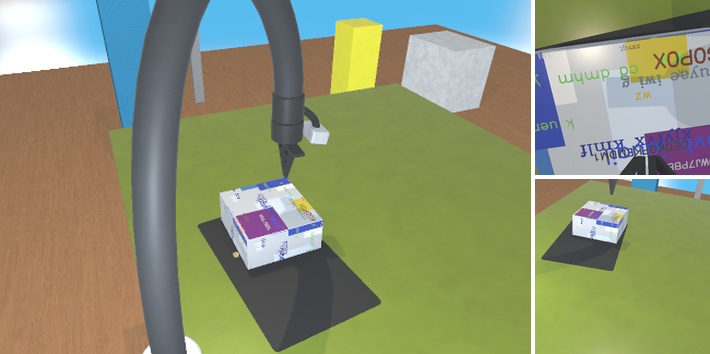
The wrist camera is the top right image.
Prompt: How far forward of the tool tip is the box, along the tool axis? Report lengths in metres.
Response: 0.066 meters more.

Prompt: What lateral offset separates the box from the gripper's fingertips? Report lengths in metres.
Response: Roughly 0.008 meters to the left.

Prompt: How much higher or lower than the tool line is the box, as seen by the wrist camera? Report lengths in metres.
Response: 0.001 meters up.

